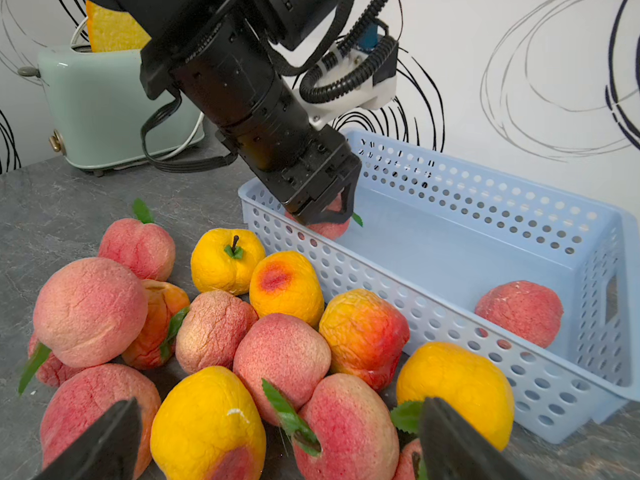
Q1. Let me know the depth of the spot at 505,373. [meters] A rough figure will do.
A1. 0.27 m

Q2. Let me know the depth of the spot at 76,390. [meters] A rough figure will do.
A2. 0.19 m

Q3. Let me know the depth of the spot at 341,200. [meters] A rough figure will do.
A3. 0.32 m

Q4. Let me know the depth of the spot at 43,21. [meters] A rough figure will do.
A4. 0.51 m

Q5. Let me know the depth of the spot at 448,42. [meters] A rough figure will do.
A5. 0.51 m

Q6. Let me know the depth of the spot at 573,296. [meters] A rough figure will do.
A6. 0.40 m

